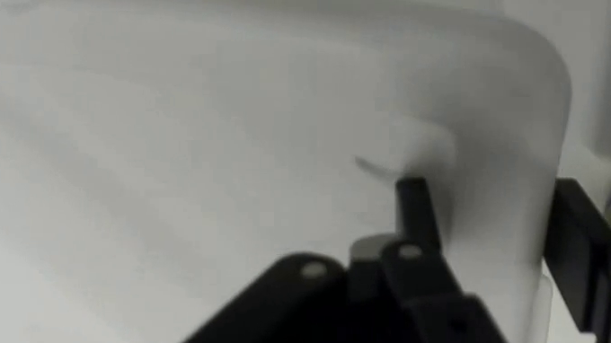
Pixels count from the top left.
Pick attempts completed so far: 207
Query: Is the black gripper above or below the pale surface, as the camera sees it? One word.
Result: Above
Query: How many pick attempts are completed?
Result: 207 pick attempts
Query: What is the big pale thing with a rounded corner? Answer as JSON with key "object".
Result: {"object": "smooth pale panel or tray"}
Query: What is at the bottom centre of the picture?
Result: It is part of a black gripper.
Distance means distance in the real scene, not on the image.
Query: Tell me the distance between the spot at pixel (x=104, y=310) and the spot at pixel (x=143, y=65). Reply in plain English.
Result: They're about 4.2in apart.
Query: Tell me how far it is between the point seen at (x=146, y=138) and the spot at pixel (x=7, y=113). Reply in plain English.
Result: Straight line: 1.8in.
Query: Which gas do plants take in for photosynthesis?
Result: Carbon dioxide
